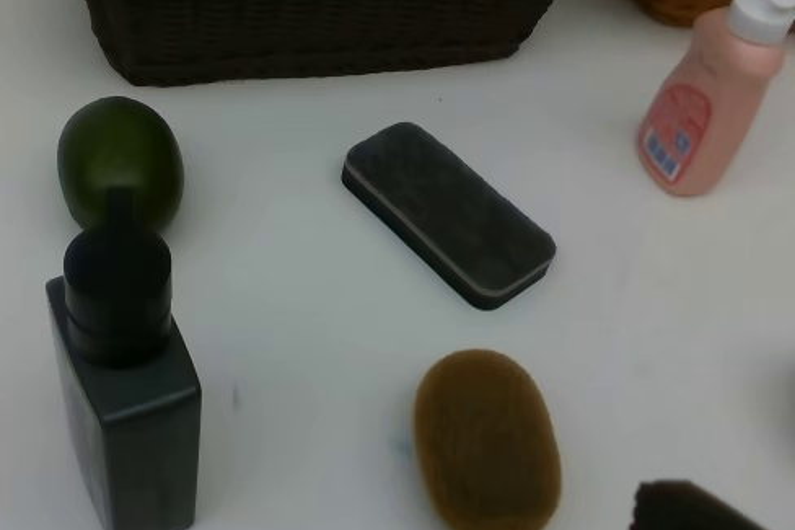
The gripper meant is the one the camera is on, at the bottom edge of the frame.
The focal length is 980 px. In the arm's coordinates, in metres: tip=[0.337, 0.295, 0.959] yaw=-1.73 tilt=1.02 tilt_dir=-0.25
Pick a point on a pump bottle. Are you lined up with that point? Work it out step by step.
Pump bottle: at (127, 385)
Going straight down, the gripper lands: below the picture
Error right in the picture ~ -0.028 m
Error up in the picture ~ 0.100 m
Picture right, in the arm's axes = (cos(yaw), sin(yaw)) = (cos(-1.73), sin(-1.73)) = (-0.159, -0.987)
Picture up, in the arm's axes = (-sin(yaw), cos(yaw)) = (0.987, -0.159)
Move = error right * picture right + error up * picture up = -0.028 * (-0.159, -0.987) + 0.100 * (0.987, -0.159) = (0.103, 0.012) m
New position = tip + move = (0.337, 0.295) + (0.103, 0.012) = (0.440, 0.307) m
Length of the move = sqrt(0.103**2 + 0.012**2) = 0.104 m
Lined up (within 0.02 m)? 0.104 >= 0.02, so no
